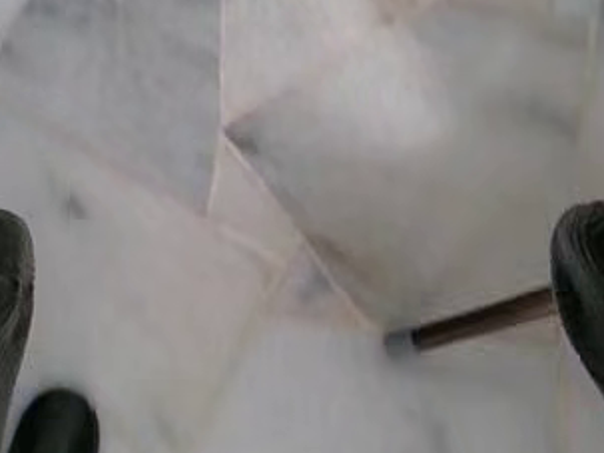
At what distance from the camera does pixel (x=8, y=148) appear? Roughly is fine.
I'd say 70 centimeters.
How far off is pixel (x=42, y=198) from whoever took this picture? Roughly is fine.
Roughly 70 centimeters from the viewpoint.
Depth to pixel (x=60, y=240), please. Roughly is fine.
Roughly 70 centimeters from the viewpoint.
